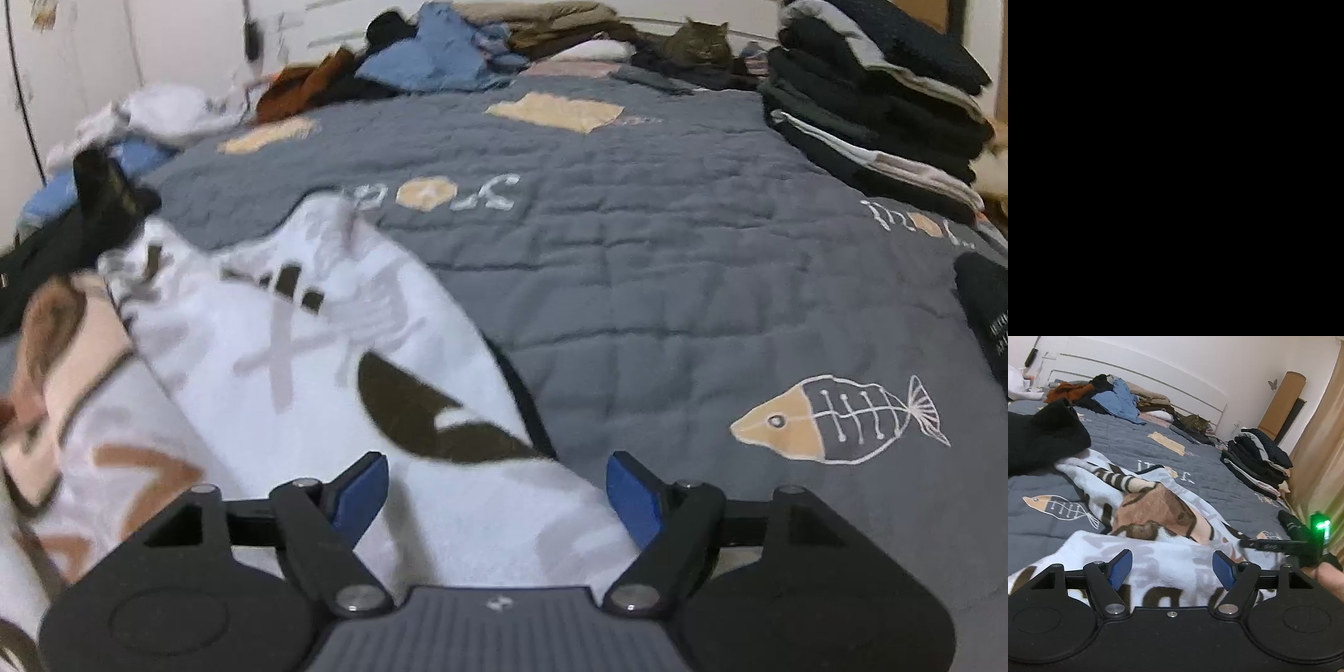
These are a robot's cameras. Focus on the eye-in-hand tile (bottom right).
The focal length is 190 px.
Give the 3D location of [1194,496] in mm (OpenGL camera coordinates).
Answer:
(46, 18, -475)

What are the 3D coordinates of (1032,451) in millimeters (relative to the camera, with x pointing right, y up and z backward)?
(-271, 101, -282)

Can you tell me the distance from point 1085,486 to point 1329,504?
5.240 feet

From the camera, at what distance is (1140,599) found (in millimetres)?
141

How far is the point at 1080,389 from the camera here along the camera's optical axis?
80.0 cm

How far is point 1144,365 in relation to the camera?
132.5 centimetres

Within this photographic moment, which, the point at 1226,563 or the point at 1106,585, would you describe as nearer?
the point at 1106,585

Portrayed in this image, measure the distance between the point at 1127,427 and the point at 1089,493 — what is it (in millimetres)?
640

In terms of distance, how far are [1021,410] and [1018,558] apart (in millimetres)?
692

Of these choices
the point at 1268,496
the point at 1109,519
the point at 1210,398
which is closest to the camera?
the point at 1109,519

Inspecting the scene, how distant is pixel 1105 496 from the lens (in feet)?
0.95

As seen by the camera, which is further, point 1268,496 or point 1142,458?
point 1268,496

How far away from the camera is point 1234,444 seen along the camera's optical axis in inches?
40.81

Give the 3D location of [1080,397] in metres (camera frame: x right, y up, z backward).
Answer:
(-0.497, 0.561, -0.809)

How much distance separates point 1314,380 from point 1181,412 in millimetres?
1551

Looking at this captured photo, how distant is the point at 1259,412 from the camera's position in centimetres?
190.4

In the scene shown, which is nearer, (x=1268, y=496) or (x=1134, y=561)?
(x=1134, y=561)

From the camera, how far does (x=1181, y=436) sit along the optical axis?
1180 mm

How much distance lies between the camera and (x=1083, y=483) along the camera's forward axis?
29.8 centimetres

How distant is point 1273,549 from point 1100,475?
0.33 m

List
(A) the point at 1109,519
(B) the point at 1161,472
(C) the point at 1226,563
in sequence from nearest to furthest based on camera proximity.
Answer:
(C) the point at 1226,563 < (A) the point at 1109,519 < (B) the point at 1161,472

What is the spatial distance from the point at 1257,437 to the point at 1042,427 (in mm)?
947

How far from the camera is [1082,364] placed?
1.16m
